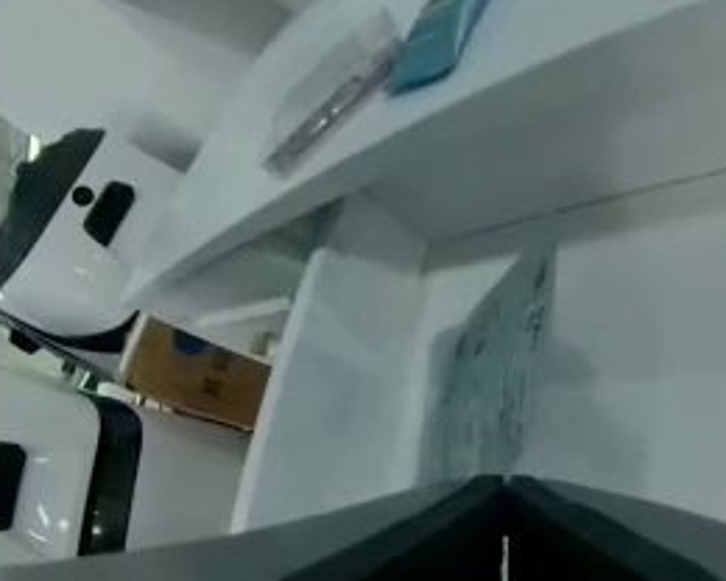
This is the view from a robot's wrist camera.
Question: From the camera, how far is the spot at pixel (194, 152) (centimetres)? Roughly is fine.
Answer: Looks like 132 centimetres.

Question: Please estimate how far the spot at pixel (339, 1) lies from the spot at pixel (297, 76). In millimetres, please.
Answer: Around 193 millimetres.

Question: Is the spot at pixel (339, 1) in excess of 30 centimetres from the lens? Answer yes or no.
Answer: yes

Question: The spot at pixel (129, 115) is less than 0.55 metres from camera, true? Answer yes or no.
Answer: no

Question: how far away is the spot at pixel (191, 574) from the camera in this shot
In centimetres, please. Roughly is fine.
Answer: Estimated at 6 centimetres.

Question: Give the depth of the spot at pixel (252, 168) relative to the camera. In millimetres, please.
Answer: Somewhere near 269 millimetres.

